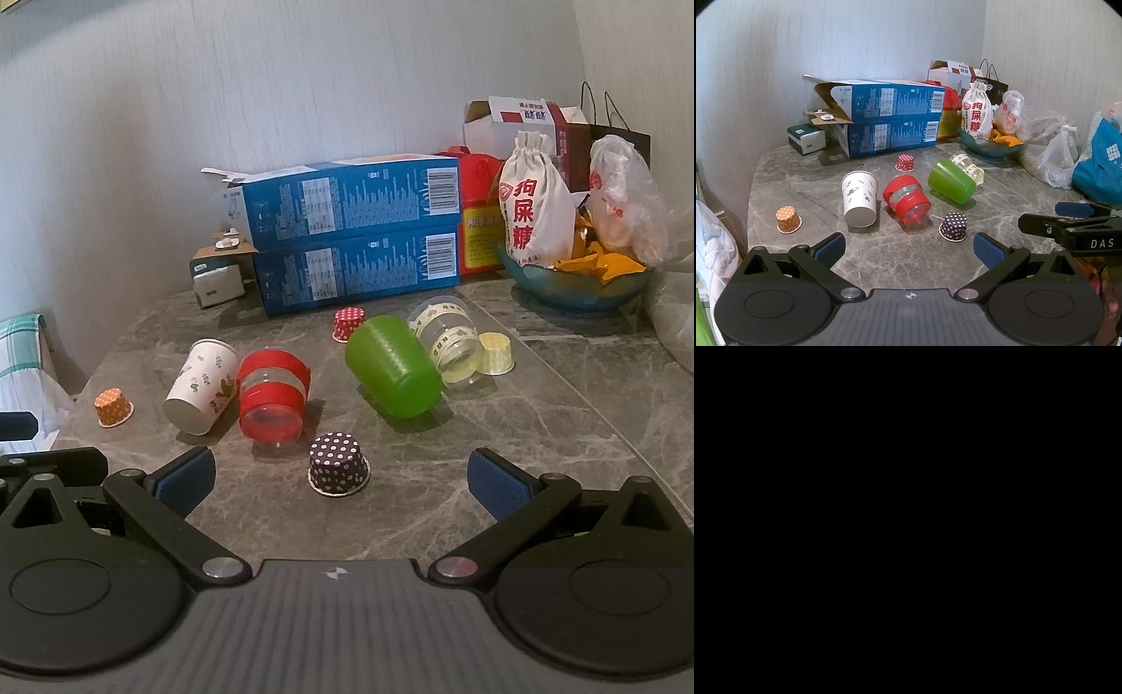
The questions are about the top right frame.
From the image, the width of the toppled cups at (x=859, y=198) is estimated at 5.8 cm.
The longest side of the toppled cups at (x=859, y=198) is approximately 10.3 cm.
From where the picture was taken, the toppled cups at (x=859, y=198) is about 31.2 cm away.
